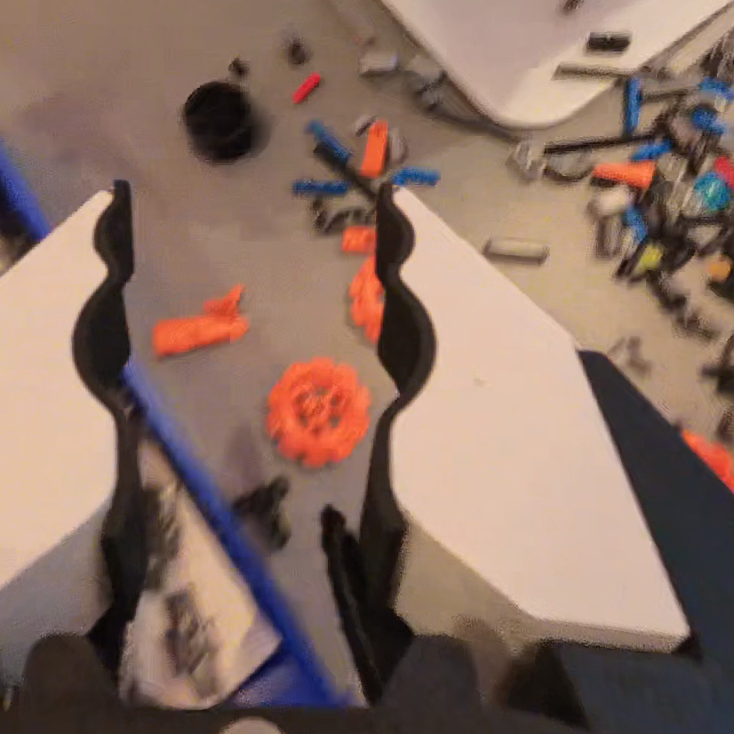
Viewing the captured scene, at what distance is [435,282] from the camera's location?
10.7 cm

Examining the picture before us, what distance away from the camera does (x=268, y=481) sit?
0.966 ft

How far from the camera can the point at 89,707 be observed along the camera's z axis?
0.055 m

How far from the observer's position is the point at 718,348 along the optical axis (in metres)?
0.313

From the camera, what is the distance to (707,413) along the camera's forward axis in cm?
30.9

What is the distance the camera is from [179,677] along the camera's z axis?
273mm

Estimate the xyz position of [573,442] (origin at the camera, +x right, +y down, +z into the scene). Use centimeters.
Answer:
(2.1, 0.7, 8.5)

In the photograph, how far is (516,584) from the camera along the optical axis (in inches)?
2.79

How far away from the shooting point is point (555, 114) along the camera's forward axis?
1.045 ft

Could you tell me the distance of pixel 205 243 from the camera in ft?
1.002
